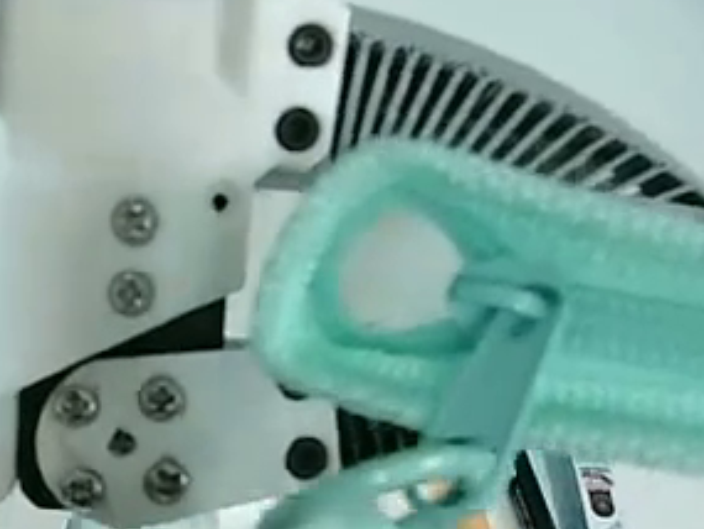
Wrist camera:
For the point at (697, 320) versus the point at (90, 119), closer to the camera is the point at (697, 320).
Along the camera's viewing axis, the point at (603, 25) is 53 cm out.
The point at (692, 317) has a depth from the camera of 12 cm.
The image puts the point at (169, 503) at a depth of 16 cm.
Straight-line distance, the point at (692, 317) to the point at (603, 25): 43 cm.
